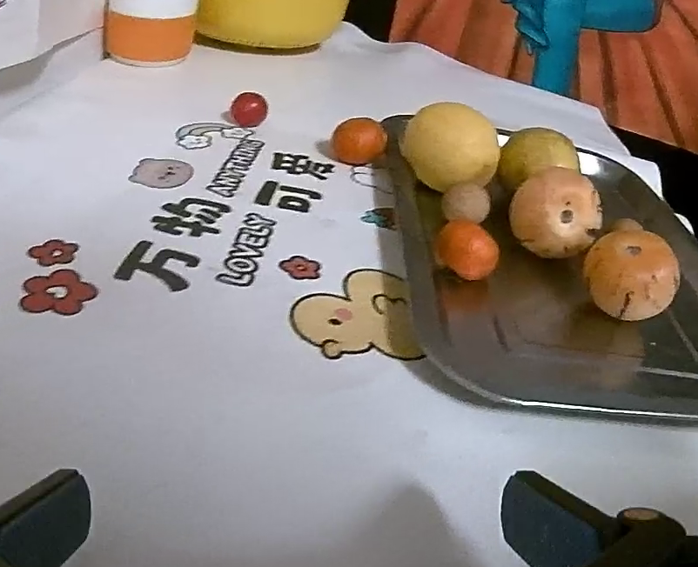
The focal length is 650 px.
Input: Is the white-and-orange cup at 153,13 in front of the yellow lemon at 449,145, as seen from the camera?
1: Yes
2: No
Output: 2: No
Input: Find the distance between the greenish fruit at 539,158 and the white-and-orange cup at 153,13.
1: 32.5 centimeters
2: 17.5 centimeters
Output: 1: 32.5 centimeters
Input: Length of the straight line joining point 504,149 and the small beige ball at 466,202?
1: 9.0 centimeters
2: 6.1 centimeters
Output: 2: 6.1 centimeters
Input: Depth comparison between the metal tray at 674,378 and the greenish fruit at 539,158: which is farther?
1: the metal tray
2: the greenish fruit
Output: 2: the greenish fruit
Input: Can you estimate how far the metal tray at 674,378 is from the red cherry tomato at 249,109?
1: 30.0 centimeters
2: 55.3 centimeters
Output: 1: 30.0 centimeters
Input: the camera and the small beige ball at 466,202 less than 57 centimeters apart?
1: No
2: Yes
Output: 2: Yes
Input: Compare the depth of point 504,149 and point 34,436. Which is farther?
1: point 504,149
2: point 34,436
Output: 1: point 504,149
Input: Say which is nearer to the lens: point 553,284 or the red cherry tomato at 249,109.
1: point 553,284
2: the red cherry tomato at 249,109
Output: 1: point 553,284
